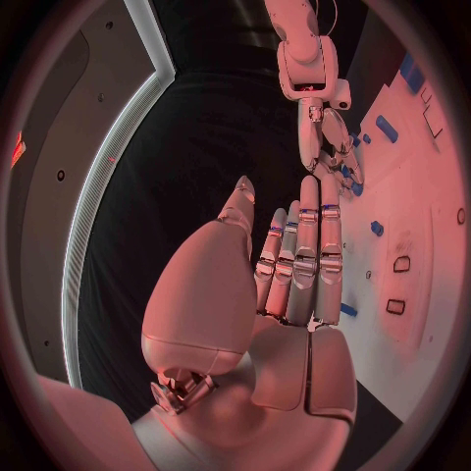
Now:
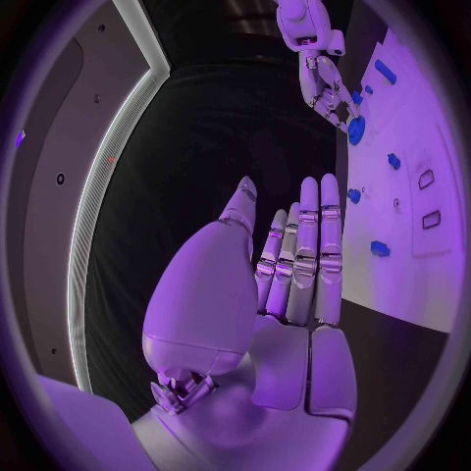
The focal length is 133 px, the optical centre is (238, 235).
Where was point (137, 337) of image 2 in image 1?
[129, 337]
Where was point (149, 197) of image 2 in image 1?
[147, 203]
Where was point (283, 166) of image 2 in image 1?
[277, 188]
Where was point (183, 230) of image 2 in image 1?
[177, 240]
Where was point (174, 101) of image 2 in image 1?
[177, 107]
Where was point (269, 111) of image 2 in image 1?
[269, 129]
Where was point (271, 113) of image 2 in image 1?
[270, 132]
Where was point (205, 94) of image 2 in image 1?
[208, 104]
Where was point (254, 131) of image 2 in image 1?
[252, 150]
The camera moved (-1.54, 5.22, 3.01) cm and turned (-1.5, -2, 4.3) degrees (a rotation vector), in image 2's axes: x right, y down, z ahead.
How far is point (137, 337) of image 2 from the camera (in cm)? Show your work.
Match in image 1: (129, 337)
Lens distortion: too large to triangulate
Estimated depth ~ 59.3 cm
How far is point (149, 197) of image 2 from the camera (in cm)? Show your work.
Match in image 1: (147, 203)
Lens distortion: too large to triangulate
Estimated depth ~ 73.3 cm
